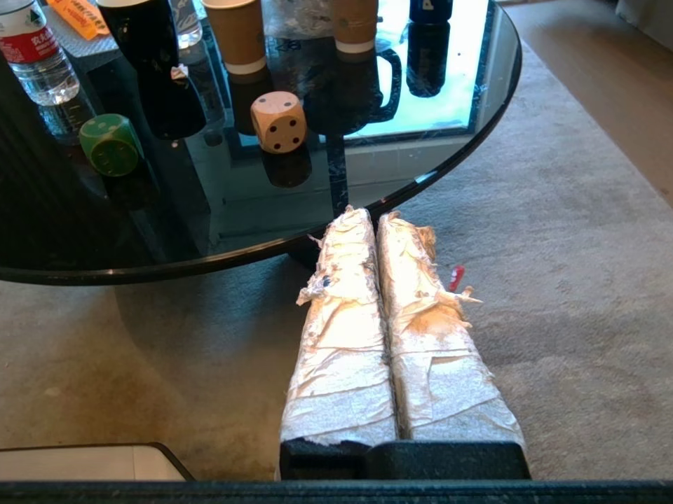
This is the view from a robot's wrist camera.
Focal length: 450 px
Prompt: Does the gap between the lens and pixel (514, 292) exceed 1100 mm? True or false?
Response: false

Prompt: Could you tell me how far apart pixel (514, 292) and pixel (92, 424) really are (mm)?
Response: approx. 800 mm

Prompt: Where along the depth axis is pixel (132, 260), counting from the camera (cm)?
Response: approx. 40.3 cm

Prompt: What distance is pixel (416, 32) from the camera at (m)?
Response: approx. 0.676 m

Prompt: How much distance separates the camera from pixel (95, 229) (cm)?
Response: approx. 43.4 cm

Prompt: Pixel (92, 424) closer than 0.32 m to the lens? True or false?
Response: false

